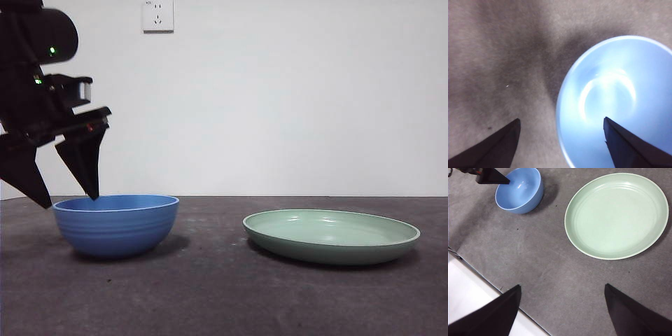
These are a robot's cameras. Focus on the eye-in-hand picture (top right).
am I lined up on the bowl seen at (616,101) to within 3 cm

No.

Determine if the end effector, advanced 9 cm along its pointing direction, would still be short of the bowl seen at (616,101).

No.

